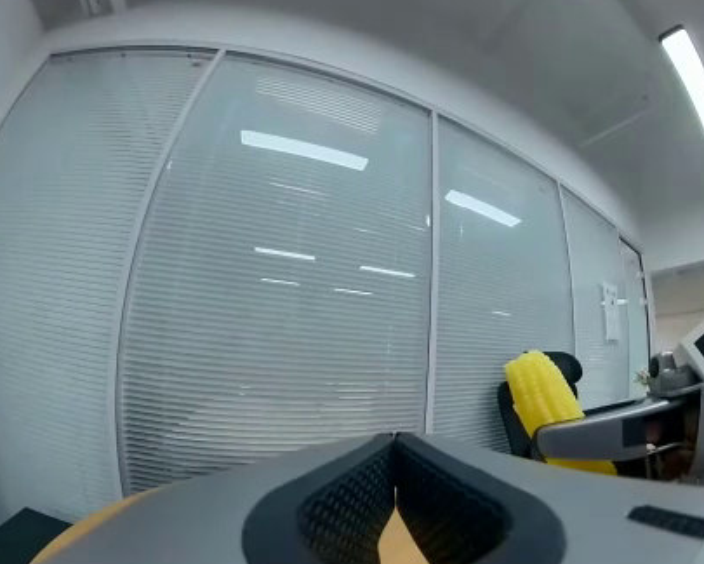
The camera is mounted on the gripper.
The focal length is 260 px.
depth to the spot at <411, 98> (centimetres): 120.4
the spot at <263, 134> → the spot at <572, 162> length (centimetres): 236.3
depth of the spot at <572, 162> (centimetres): 169.0
